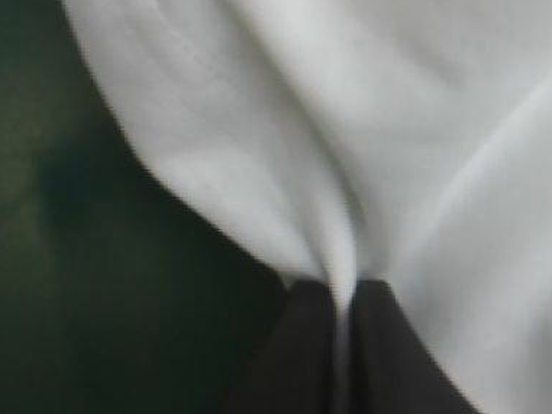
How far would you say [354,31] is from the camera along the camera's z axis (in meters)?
0.12

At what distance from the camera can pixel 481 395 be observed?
0.13m

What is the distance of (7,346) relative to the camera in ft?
0.48

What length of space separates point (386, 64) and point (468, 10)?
1.6 centimetres

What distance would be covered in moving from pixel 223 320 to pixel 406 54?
6.1cm

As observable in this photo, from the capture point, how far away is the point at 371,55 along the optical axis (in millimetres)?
116

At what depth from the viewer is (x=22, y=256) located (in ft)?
0.46

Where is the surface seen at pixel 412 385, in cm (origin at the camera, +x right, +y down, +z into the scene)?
(1.6, 2.1, 8.5)

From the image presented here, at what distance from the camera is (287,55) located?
0.373 feet

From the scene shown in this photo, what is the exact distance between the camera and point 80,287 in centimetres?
14.1

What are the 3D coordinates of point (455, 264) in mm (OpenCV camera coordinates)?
(31, 10, 124)

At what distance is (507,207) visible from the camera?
0.12 metres

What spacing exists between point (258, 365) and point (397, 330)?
20 millimetres

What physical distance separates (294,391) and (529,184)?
61 mm

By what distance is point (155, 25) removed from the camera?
11.5 cm

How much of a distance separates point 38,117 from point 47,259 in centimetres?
2.7

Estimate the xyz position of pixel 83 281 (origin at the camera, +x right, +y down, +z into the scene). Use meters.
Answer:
(-0.036, 0.014, 0.141)

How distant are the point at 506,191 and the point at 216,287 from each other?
0.184 feet
